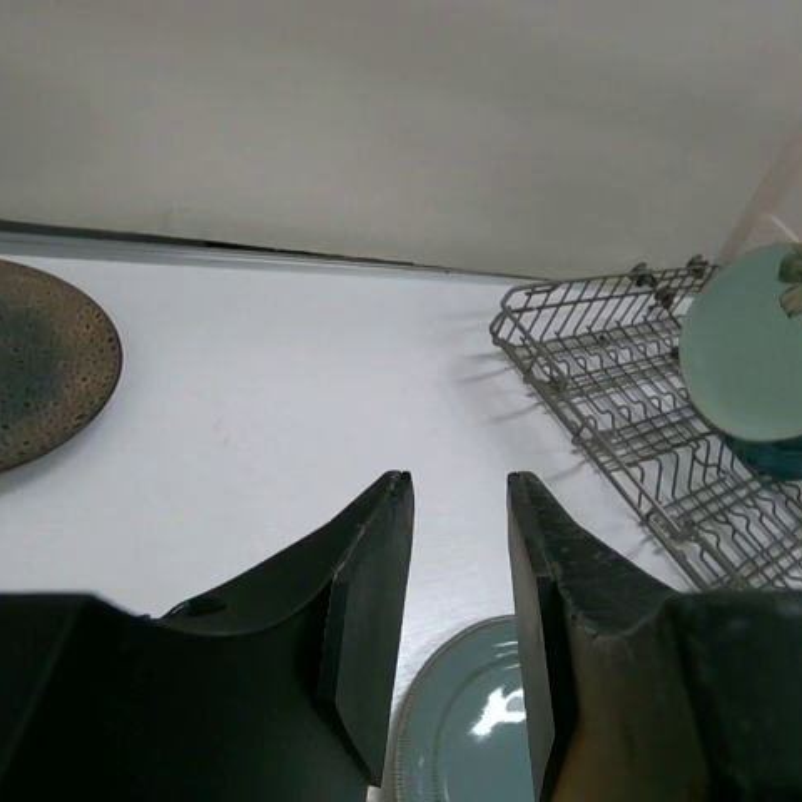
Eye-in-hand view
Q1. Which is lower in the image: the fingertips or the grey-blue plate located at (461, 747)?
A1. the grey-blue plate located at (461, 747)

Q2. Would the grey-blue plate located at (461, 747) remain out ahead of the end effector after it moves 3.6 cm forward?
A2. nope

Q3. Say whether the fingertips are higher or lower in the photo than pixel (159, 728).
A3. higher

